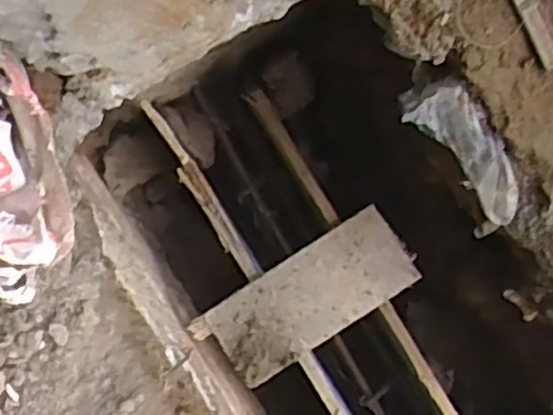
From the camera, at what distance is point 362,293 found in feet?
3.71

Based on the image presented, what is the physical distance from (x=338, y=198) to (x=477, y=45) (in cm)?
71.9

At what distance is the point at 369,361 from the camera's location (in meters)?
1.35

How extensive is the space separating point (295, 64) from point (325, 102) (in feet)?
0.35

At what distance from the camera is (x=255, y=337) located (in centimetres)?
113.4

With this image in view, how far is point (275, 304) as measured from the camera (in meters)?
1.14

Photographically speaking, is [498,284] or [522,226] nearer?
[522,226]

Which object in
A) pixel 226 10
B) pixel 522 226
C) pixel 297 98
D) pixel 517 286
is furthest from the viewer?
pixel 297 98

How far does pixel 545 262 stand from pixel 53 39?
2.059 ft

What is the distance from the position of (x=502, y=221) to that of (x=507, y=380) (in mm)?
598

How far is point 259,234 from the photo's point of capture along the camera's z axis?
1.38 metres

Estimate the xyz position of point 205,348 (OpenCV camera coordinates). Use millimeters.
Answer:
(-119, 236, 1234)

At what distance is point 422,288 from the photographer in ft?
4.59

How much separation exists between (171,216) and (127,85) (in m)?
0.72

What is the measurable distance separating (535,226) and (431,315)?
65.1 centimetres

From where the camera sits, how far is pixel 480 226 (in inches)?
35.09

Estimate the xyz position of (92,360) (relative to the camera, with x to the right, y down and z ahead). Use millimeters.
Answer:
(-195, 162, 779)

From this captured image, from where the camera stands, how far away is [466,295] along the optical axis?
4.223ft

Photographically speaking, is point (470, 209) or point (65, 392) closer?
point (65, 392)

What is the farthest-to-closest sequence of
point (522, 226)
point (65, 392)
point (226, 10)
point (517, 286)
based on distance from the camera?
point (517, 286), point (522, 226), point (65, 392), point (226, 10)

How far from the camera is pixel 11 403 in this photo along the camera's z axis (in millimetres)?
751

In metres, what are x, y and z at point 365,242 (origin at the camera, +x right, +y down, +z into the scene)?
(0.139, 0.054, 1.144)
